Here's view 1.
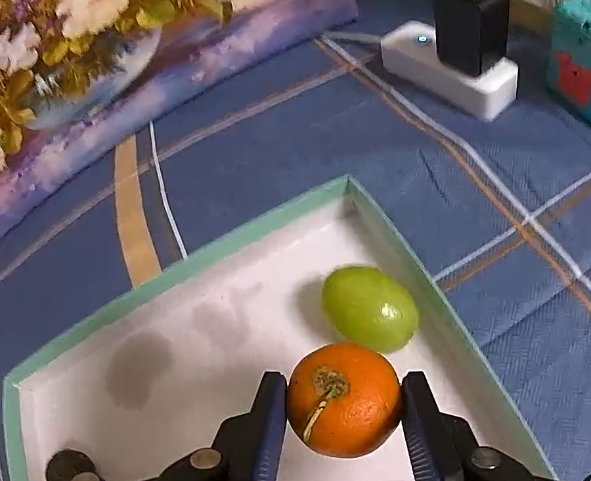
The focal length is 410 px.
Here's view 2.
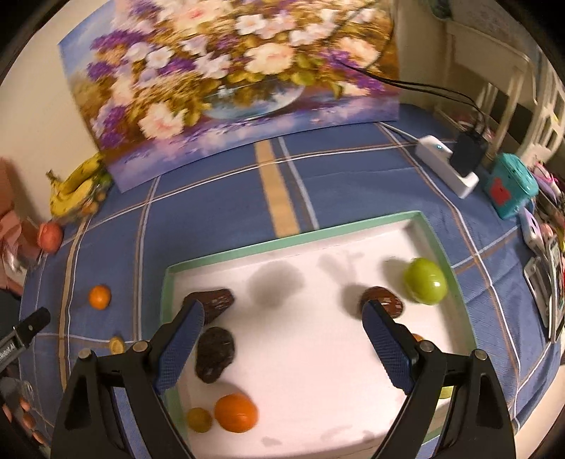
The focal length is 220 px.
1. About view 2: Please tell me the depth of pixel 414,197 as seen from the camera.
25 centimetres
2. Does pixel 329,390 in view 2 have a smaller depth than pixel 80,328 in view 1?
Yes
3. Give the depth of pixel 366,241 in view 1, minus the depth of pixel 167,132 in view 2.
-6 centimetres
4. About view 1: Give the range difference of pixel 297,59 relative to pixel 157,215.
8 centimetres
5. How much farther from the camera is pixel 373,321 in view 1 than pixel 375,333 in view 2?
9 centimetres
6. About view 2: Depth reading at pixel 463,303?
15 centimetres
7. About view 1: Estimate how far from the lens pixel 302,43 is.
40 centimetres
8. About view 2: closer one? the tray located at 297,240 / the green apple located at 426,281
The green apple
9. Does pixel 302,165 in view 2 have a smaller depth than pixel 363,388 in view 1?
No
